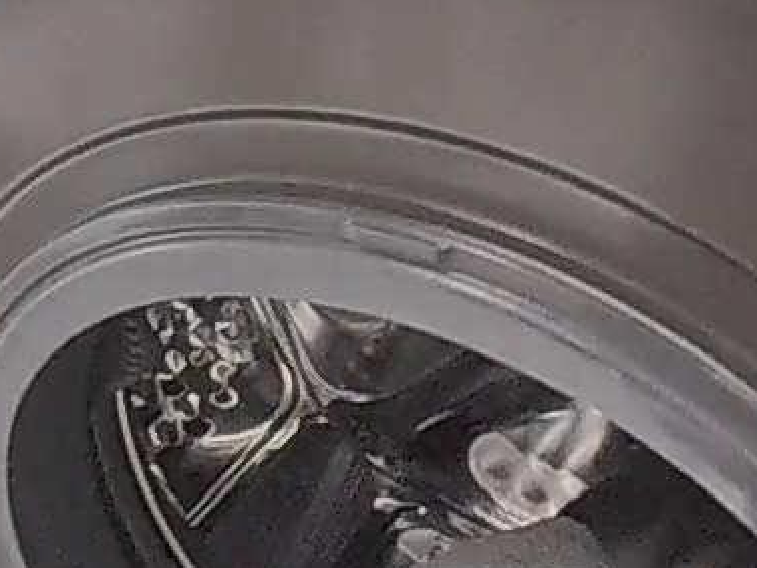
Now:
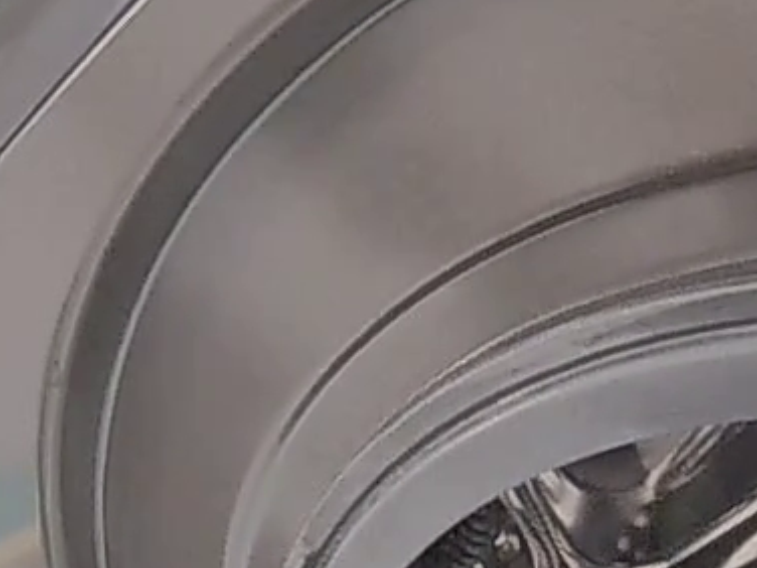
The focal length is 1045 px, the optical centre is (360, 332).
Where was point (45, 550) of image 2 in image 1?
out of view
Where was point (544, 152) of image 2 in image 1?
[93, 92]
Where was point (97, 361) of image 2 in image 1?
out of view
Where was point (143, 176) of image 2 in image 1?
out of view
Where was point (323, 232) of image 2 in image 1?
out of view
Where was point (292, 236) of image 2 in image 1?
out of view
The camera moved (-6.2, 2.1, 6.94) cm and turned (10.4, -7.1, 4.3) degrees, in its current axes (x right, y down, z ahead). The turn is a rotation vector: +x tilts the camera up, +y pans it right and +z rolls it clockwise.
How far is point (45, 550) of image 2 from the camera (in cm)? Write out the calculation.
In image 1: out of view, so can't triangulate
Depth ≈ 29.0 cm
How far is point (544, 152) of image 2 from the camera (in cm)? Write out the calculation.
In image 1: (93, 92)
Lens distortion: too large to triangulate
Depth ≈ 16.4 cm
